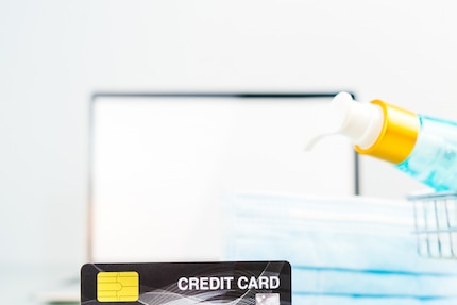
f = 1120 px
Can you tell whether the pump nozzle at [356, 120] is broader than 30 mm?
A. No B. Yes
A.
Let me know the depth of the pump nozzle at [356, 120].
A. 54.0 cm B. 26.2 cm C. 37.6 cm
A.
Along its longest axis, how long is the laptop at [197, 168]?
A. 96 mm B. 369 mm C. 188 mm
B.
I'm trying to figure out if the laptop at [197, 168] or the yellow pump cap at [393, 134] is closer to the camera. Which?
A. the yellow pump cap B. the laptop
A.
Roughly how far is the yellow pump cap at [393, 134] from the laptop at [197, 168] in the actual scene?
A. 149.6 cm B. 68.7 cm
B.
